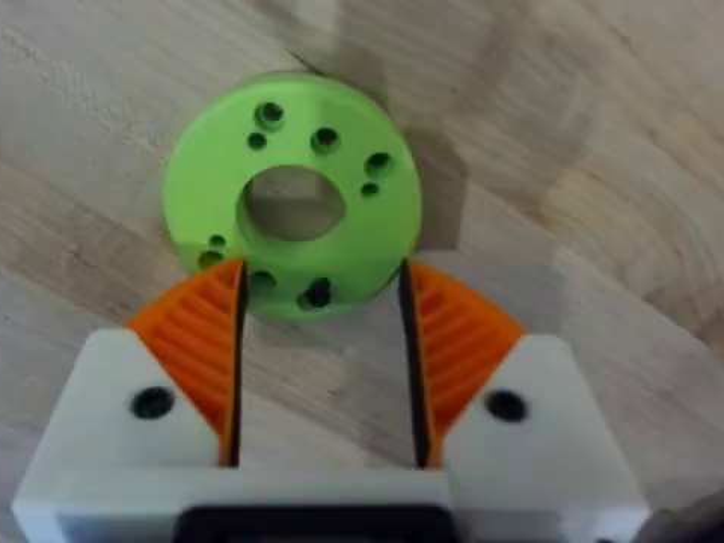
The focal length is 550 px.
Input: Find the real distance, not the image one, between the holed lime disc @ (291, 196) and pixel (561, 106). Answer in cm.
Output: Around 9.9 centimeters.
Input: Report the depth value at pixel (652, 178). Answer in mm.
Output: About 207 millimeters from the camera.
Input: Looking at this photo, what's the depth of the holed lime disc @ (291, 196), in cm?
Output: Around 20.2 centimeters.
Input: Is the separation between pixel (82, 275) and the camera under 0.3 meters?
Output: Yes.
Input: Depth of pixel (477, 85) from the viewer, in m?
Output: Somewhere near 0.187 meters.
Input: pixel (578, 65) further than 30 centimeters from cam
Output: No.
